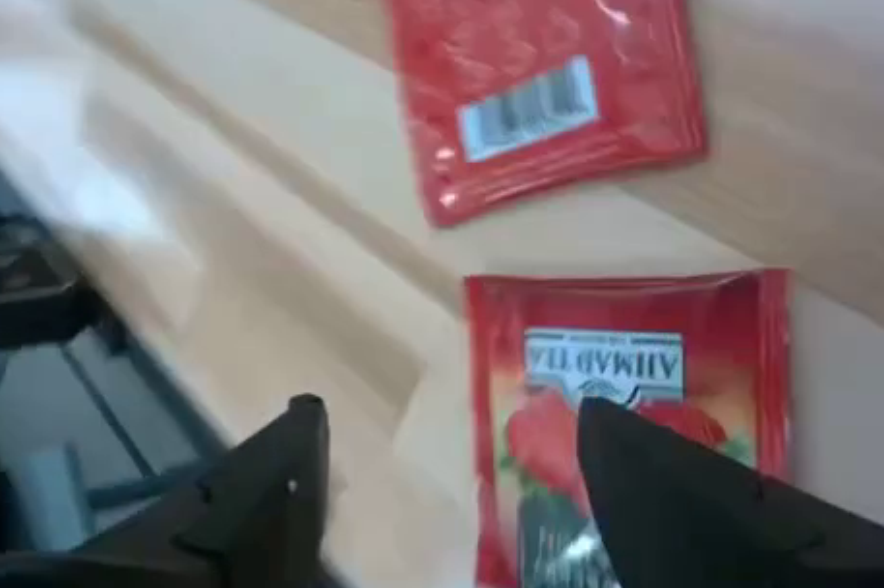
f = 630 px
Input: Based on the wrist camera, what up or down move of the end effector aligns it with the red sachet @ (544,60)?
Options: 59 mm up | 59 mm down
Output: 59 mm up
Input: How far does the hand need to go straight ahead to be even with the red sachet @ (544,60)?
Options: 20 mm | 28 mm | 41 mm
Output: 41 mm
Input: left or right of the jaws: the red sachet @ (544,60)
Options: left | right
Output: right
